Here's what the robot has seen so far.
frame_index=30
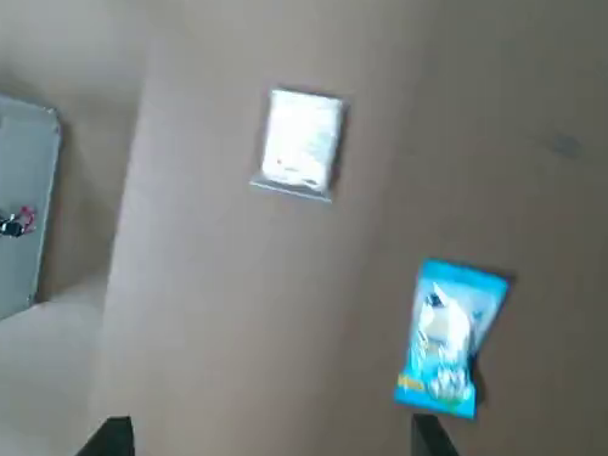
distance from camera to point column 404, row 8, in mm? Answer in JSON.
{"result_mm": 508}
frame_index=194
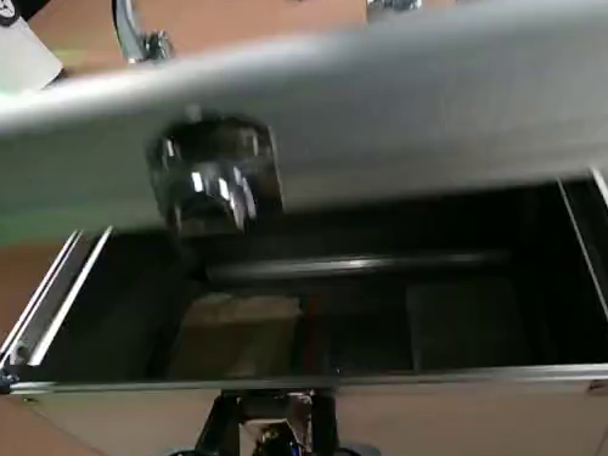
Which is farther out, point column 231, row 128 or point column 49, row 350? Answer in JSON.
{"result": "point column 49, row 350"}
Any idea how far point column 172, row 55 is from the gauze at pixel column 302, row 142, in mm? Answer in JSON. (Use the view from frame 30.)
{"result_mm": 178}
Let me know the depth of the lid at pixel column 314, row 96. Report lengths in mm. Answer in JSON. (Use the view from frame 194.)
{"result_mm": 125}
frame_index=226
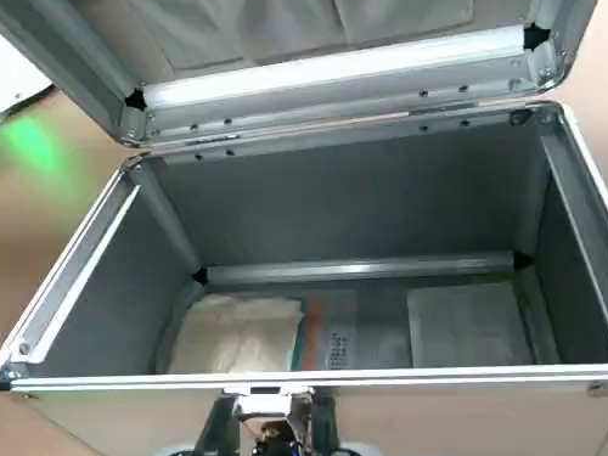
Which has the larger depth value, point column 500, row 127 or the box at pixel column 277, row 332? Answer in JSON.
{"result": "box at pixel column 277, row 332"}
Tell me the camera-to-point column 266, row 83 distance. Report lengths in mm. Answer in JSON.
{"result_mm": 286}
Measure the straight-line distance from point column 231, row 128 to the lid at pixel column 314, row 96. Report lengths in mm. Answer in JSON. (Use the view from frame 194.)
{"result_mm": 25}
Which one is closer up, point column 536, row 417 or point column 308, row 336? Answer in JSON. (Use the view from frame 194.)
{"result": "point column 536, row 417"}
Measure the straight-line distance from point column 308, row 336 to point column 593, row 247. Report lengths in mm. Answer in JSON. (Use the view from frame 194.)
{"result_mm": 175}
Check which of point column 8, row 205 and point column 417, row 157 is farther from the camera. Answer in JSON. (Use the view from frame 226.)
{"result": "point column 8, row 205"}
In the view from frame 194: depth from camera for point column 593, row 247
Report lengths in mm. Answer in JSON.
{"result_mm": 181}
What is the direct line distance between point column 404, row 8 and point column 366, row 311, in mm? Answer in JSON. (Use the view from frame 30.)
{"result_mm": 337}
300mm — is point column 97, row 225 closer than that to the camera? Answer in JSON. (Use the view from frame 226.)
{"result": true}
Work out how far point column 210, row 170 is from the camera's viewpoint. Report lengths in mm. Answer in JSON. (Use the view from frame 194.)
{"result_mm": 136}
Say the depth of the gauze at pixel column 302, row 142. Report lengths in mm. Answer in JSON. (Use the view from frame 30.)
{"result_mm": 523}
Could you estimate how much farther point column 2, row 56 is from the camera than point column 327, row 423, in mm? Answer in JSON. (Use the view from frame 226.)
{"result_mm": 532}
